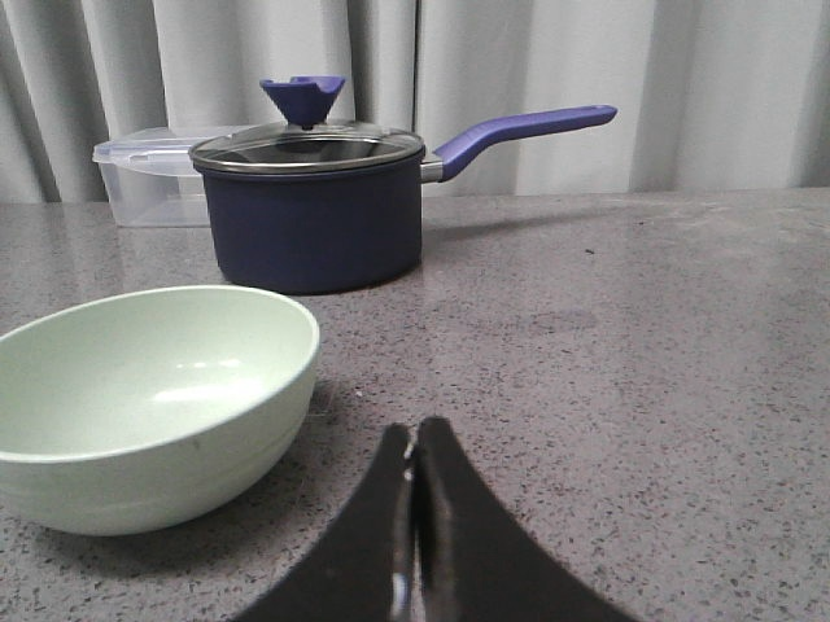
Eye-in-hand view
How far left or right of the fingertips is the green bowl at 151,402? 12.5 cm to the left
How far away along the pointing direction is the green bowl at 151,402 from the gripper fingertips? around 16.4 cm
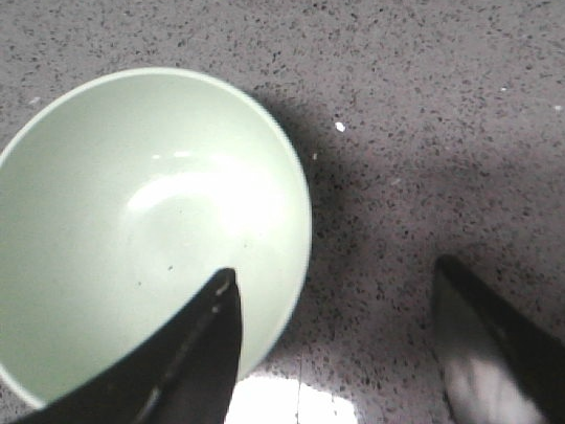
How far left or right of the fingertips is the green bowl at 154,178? 9.1 cm to the left
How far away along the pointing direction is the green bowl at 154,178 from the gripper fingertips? around 13.6 cm
